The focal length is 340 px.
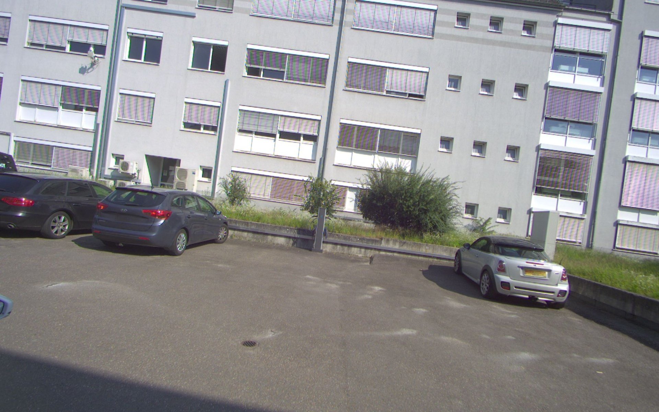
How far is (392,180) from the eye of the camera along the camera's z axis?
12.7 meters

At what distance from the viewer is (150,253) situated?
25.2ft

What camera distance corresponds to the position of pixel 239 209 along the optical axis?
12.6m

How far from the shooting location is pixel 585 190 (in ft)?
55.8

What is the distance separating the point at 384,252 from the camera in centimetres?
1192

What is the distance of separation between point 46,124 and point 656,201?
3146 centimetres

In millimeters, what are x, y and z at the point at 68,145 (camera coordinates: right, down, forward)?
(-13676, -3484, 17648)

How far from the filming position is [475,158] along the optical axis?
17.2 m

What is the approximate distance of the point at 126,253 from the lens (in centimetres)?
744

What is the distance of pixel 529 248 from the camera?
7738mm

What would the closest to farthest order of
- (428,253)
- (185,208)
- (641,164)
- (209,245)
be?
(185,208) < (209,245) < (428,253) < (641,164)

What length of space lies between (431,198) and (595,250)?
7.71m

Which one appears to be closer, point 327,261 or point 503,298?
point 503,298

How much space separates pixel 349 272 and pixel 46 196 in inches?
285

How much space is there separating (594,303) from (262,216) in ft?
32.7

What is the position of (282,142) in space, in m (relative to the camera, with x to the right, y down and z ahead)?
(-2.49, -3.60, 17.57)

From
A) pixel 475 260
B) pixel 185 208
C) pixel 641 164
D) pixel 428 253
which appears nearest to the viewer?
pixel 185 208

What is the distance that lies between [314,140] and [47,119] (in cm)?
1421

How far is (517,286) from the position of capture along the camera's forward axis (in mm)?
7208

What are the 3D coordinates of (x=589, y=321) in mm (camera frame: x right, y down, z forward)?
(5122, 2033, 6702)

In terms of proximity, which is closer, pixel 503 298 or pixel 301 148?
pixel 503 298

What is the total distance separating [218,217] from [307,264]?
3.13 metres

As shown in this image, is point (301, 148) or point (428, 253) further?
point (301, 148)
